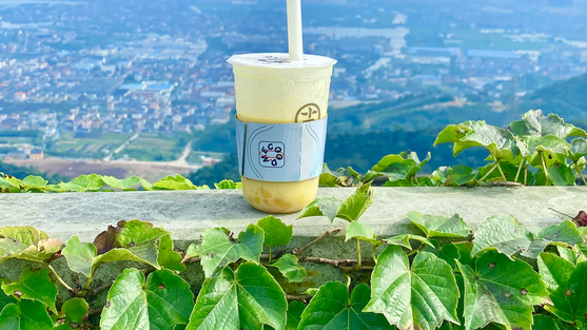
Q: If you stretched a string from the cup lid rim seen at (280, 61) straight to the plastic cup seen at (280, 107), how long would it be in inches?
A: 1.7 in
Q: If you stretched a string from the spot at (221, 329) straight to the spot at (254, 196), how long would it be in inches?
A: 5.5 in
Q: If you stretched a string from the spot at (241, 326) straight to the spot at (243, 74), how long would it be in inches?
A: 7.8 in
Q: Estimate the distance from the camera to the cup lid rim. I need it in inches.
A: 29.6 in
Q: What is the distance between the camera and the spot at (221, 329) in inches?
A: 26.0 in
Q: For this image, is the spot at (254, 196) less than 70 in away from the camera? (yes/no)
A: yes
